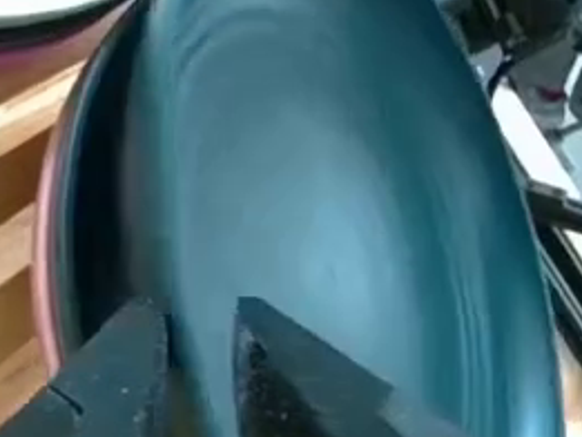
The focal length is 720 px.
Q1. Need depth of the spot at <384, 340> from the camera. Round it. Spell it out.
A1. twenty-four centimetres

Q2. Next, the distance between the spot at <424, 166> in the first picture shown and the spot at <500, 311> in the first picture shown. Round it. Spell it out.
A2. six centimetres

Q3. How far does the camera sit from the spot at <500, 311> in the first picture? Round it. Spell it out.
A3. twenty-seven centimetres

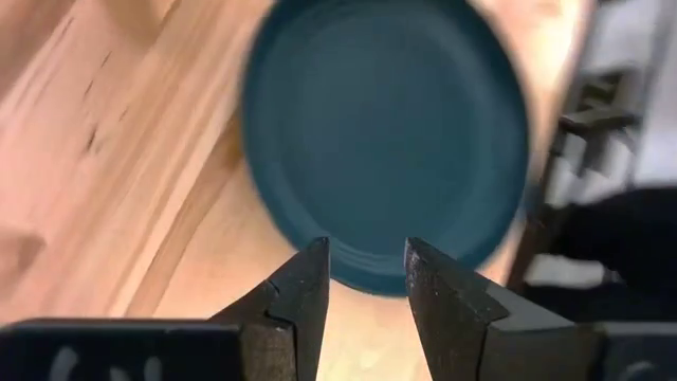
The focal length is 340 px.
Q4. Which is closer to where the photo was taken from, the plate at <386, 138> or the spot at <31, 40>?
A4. the spot at <31, 40>

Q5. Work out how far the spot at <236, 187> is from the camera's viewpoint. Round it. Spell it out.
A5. twenty-one centimetres

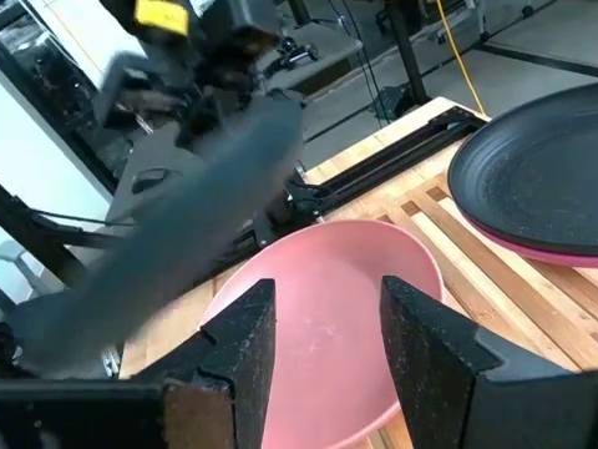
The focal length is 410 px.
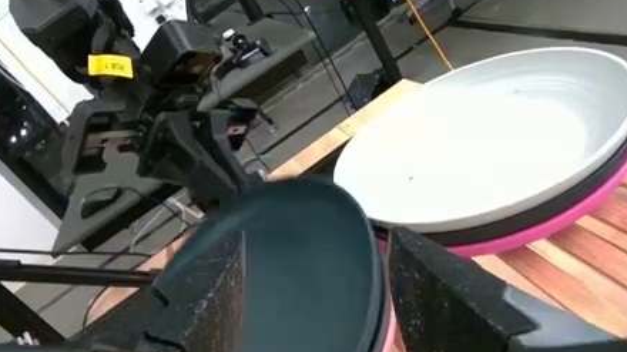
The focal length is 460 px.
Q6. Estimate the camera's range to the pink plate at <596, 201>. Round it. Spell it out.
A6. twenty-five centimetres

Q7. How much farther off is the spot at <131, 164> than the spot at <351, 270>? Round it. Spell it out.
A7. ninety-three centimetres

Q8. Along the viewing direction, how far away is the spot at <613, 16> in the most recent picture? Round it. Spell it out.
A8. two hundred twenty-three centimetres

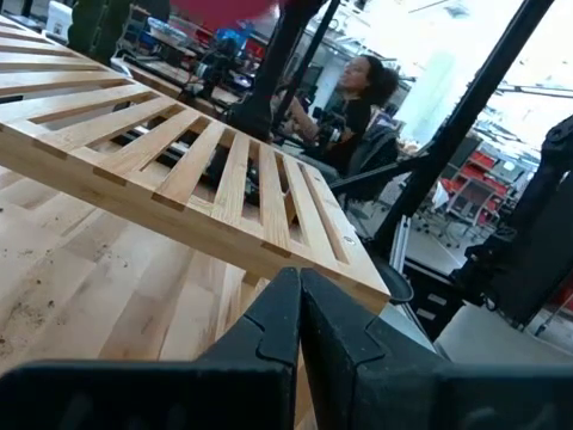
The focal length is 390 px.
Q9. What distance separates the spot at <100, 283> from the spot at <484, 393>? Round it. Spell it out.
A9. forty centimetres

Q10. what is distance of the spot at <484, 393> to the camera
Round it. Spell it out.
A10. four centimetres

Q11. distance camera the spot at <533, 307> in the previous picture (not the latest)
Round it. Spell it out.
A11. seven centimetres

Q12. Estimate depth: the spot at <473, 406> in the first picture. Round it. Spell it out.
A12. twenty-five centimetres

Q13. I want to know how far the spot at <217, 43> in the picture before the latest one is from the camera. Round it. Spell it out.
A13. thirty-seven centimetres

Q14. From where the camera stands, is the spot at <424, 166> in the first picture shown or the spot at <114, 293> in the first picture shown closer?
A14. the spot at <114, 293> in the first picture shown

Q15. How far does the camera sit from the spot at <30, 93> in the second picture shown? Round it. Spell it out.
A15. seventeen centimetres

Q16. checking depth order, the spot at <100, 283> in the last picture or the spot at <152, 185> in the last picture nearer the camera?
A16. the spot at <152, 185> in the last picture

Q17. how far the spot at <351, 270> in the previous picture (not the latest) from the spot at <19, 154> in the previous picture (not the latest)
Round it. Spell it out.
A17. three hundred ninety-four centimetres

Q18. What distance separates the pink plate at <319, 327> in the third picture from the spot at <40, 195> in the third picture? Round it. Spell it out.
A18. three hundred sixty-four centimetres

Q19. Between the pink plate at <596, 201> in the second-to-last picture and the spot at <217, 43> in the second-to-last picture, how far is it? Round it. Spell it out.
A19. twenty-eight centimetres

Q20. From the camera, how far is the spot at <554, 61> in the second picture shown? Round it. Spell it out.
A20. thirty-three centimetres

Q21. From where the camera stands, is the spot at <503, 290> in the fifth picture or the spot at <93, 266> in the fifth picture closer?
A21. the spot at <93, 266> in the fifth picture

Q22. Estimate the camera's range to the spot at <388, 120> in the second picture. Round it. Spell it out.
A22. twenty-six centimetres

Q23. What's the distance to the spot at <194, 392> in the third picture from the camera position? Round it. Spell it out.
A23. four centimetres

